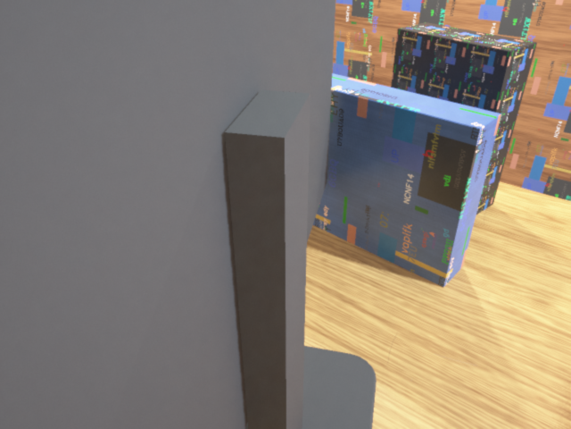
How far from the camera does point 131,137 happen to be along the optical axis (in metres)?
0.127

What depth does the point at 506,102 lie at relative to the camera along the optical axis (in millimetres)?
570

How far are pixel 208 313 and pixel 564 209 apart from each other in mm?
629

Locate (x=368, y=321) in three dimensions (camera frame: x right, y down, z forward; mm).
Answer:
(85, 109, 487)

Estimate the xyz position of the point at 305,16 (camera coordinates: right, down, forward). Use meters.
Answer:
(0.014, -0.137, 0.330)

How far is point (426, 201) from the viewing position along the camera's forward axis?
498 mm

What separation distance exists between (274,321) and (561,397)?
0.313m

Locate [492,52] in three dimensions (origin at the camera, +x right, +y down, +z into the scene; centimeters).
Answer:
(23.6, -18.4, 54.0)

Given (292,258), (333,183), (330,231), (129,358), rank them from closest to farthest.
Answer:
(129,358) → (292,258) → (333,183) → (330,231)

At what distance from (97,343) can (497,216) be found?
629mm

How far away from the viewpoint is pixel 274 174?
198 millimetres

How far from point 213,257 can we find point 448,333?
347 mm

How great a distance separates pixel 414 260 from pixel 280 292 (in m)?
0.343

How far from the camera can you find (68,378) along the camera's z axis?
11.2 cm

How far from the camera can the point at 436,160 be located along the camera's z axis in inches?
18.51

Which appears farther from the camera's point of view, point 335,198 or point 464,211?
point 335,198

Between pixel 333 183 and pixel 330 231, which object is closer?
pixel 333 183

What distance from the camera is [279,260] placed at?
222mm

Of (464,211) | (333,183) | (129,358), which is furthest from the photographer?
(333,183)

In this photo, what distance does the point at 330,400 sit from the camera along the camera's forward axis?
1.304 feet

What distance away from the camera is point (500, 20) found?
0.943 meters

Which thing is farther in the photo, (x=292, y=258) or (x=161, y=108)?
(x=292, y=258)

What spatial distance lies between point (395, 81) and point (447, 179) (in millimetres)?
239
